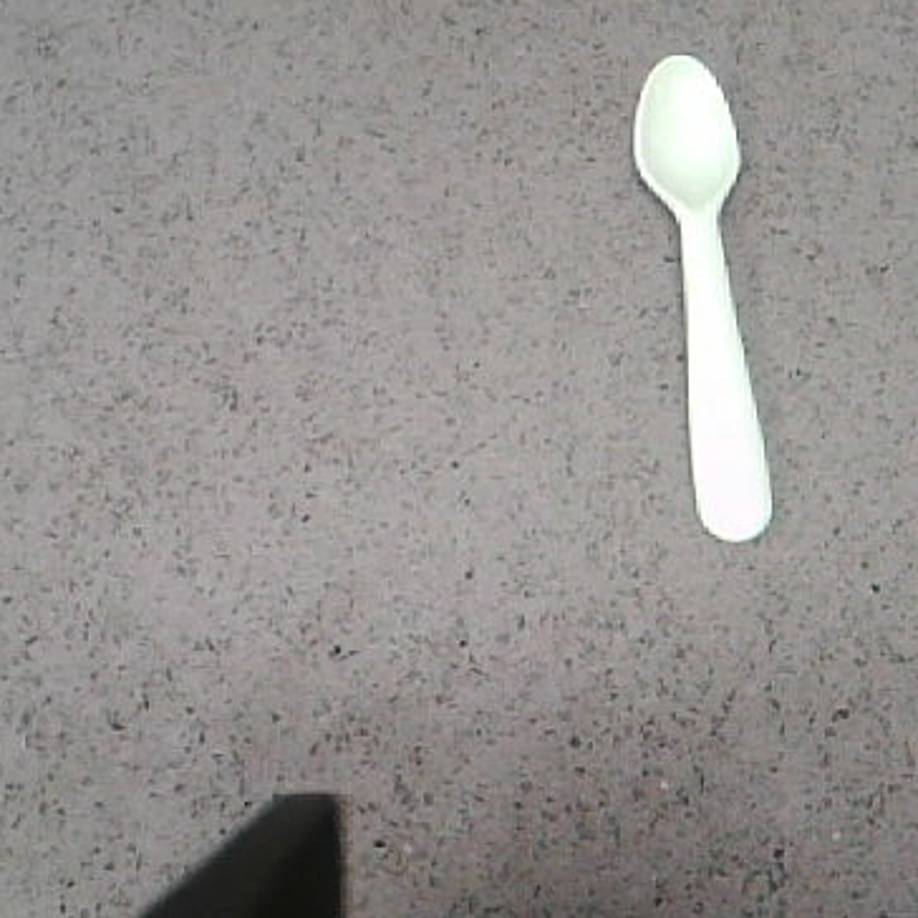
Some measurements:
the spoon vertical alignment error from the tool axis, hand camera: 0.047 m up
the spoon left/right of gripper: right
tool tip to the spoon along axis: 0.303 m
